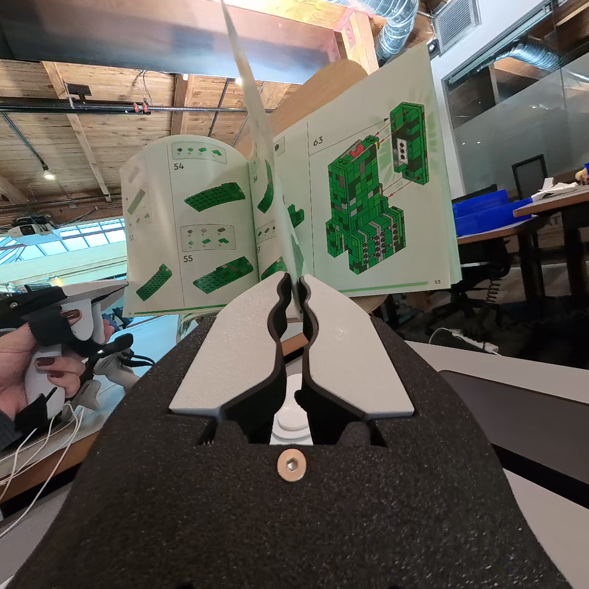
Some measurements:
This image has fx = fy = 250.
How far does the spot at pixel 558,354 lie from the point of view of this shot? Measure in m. ~1.25 meters
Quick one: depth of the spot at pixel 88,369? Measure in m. ~0.44 meters
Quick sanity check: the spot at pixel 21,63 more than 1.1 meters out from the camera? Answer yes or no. Yes
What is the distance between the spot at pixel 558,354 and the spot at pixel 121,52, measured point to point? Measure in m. ~3.02 meters
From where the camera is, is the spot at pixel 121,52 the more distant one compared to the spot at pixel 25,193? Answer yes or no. No
